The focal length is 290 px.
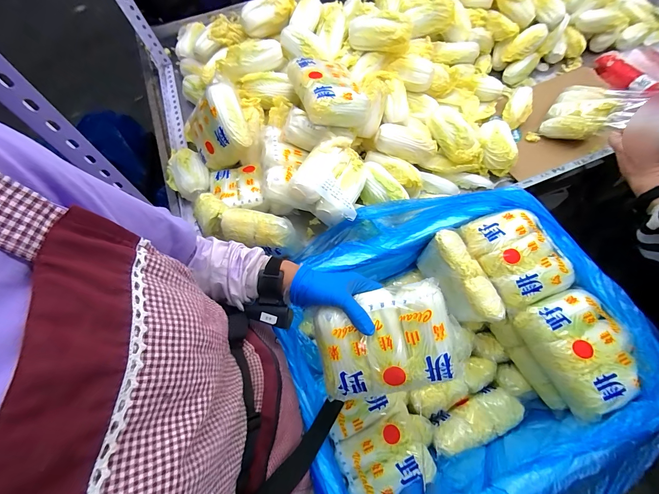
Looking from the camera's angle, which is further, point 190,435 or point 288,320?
point 288,320

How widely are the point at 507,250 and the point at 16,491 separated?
0.642 meters

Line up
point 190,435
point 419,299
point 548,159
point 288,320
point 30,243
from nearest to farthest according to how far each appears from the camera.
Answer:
point 30,243, point 190,435, point 419,299, point 288,320, point 548,159

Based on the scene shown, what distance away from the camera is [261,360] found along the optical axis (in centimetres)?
38.1

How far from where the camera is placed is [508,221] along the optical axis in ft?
1.908

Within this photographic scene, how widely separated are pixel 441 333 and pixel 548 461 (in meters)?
0.280

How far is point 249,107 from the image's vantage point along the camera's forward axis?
27.27 inches

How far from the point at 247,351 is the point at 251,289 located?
3.44 inches

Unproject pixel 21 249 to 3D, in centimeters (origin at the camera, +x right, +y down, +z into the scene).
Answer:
(-16.9, 0.1, 16.1)

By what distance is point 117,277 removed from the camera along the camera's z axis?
0.194 metres

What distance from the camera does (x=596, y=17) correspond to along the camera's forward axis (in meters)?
0.924

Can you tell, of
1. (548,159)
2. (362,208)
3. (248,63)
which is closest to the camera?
(362,208)

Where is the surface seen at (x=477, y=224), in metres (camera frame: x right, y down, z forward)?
(0.295, -0.044, 0.590)

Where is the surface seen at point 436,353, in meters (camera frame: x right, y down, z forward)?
(0.136, 0.136, 0.375)

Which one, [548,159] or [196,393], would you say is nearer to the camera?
[196,393]

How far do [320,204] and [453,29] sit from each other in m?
0.698

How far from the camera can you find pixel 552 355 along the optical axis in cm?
50.1

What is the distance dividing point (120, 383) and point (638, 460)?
733 mm

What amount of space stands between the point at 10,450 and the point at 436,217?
61.4 cm

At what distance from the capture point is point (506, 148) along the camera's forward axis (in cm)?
68.7

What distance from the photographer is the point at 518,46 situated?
2.819 ft

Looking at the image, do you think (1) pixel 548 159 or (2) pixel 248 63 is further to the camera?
(1) pixel 548 159

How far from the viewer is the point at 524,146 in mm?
809
